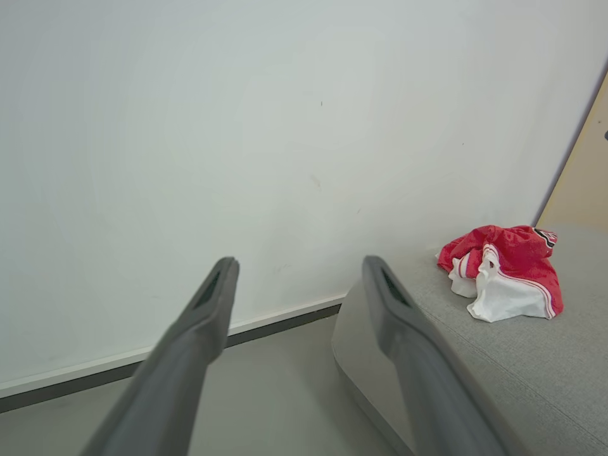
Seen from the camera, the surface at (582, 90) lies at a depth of 124.1 cm.
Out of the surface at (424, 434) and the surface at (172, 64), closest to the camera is the surface at (424, 434).
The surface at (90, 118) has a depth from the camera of 44.0 cm.
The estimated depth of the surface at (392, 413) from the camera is 52.7 cm.
